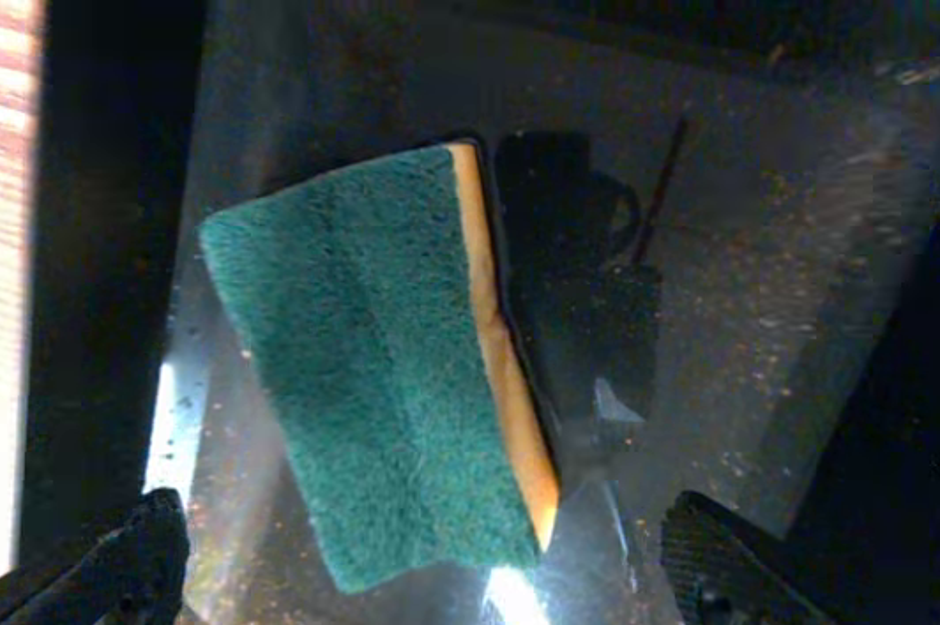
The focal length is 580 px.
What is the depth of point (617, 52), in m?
0.124
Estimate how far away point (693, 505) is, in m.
0.087
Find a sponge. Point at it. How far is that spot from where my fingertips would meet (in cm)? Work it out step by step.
Where the fingertips would meet: at (419, 521), depth ~ 9.5 cm
Sponge: at (352, 263), depth ~ 11.2 cm
Ahead = object depth - fingertip depth = 11.2 - 9.5 = 1.7 cm
Right of the fingertips ~ -1.3 cm
Down from the fingertips ~ -4.4 cm
Distance = sqrt(ahead**2 + right**2 + down**2) = sqrt(1.7**2 + (-1.3)**2 + (-4.4)**2) = 4.9 cm
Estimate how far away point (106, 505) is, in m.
0.154
